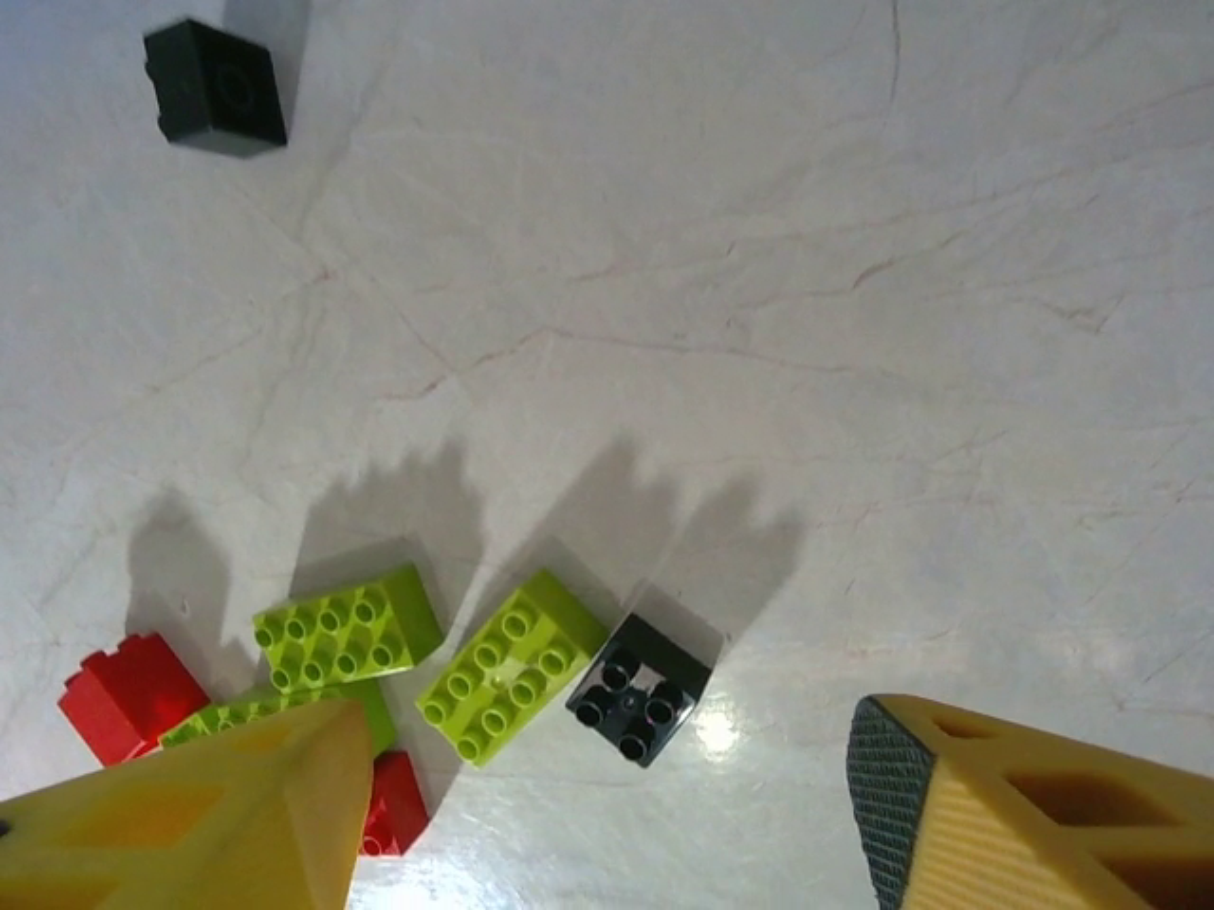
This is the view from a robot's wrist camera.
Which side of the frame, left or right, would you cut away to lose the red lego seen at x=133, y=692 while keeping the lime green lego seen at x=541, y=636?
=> Left
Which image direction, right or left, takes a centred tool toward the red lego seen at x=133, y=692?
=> Left
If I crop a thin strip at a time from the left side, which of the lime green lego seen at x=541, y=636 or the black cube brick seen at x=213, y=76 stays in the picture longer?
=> The lime green lego
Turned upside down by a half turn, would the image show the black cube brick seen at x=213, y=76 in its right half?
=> Yes
